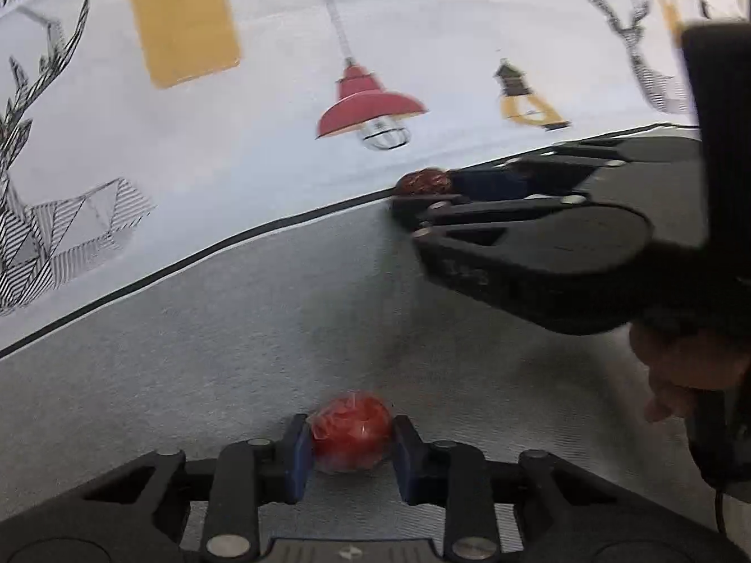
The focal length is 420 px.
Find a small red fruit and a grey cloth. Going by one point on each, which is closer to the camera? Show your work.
Small red fruit: at (351, 439), depth ≈ 13.4 cm
Grey cloth: at (196, 352), depth ≈ 17.6 cm
Depths: 13.4 < 17.6
Answer: small red fruit
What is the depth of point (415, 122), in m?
0.26
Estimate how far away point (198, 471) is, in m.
0.09
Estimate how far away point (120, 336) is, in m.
0.18
